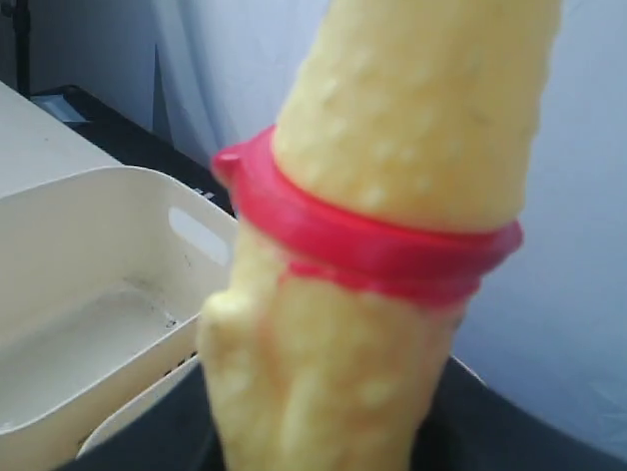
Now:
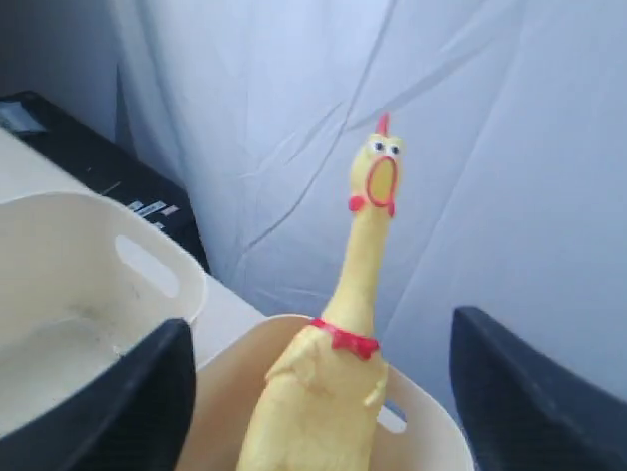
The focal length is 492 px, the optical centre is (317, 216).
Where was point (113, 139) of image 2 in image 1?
[151, 130]
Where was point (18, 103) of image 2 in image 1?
[60, 96]
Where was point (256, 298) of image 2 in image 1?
hidden
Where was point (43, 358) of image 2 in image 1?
[102, 323]
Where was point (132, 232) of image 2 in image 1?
[185, 204]
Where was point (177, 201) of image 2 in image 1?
[213, 188]
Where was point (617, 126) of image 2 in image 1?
out of view
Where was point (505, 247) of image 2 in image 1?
[538, 221]
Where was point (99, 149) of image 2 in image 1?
[138, 139]
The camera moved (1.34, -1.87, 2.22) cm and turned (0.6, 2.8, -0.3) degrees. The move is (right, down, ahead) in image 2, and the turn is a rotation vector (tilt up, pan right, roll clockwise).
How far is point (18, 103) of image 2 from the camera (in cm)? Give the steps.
Same point in image 1: (60, 96)
Lens distortion: small
Corrected for the turn = (60, 96) rotated by (-0.6, -2.8, 0.3) degrees = (30, 97)
Disparity in x = 30 − 18 = 12 px
Pixels from centre = 30 − 317 = -287 px
Depth = (focal length × move right − pixels from centre × move ahead) ÷ disparity = (492 × 1.34 − (-287) × 2.22) ÷ 12 = (659.28 − (-637.14)) ÷ 12 = 1296.42 ÷ 12 = 108.0 cm
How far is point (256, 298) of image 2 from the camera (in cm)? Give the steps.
Same point in image 1: hidden, so can't triangulate
Depth by eye ≈ 72.8 cm
